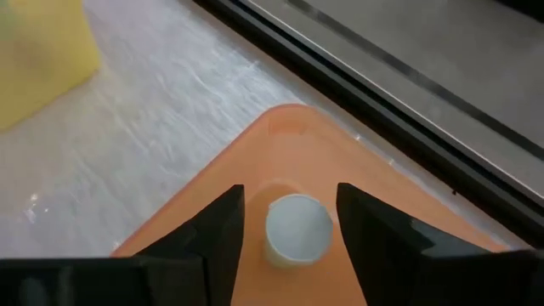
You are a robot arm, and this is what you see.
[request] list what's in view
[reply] Black gripper fingers, white round-topped object, orange tray, yellow object, metallic surface, black strip.
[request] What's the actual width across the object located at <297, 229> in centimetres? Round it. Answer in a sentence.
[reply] The true width of the object located at <297, 229> is 3 centimeters.
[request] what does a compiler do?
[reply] It translates source code into a lower-level form, such as machine code, that a computer can run.
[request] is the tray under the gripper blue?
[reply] No, it's orange.
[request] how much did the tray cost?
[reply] Can't tell from a photo.
